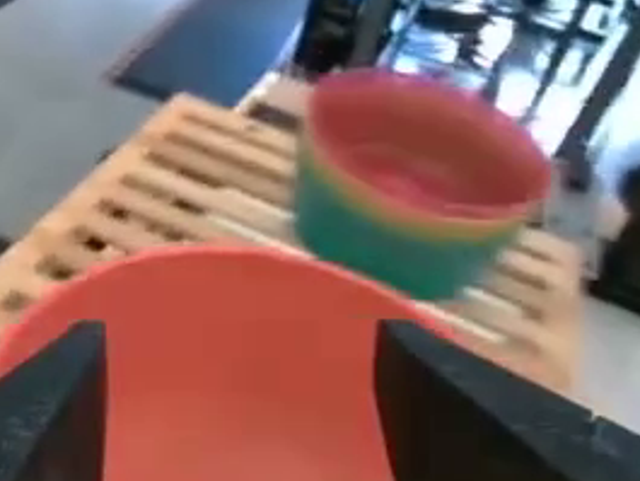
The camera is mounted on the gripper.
Which is farther away in this picture, the surface at (x=126, y=148) or the surface at (x=607, y=363)?
Answer:
the surface at (x=607, y=363)
Which is farther out, the surface at (x=218, y=18) or the surface at (x=469, y=100)?
Answer:
the surface at (x=218, y=18)
How far is the surface at (x=216, y=238) from where the picture was taken? [cm]
Answer:
37.9 cm
Range to the surface at (x=264, y=279)? [cm]
Answer:
24.3 cm
Distance between the surface at (x=27, y=71) and the surface at (x=264, y=279) please
[cm]
Answer:
215.3 cm
depth from camera for the surface at (x=27, y=71)
[cm]
Answer:
216.3 cm
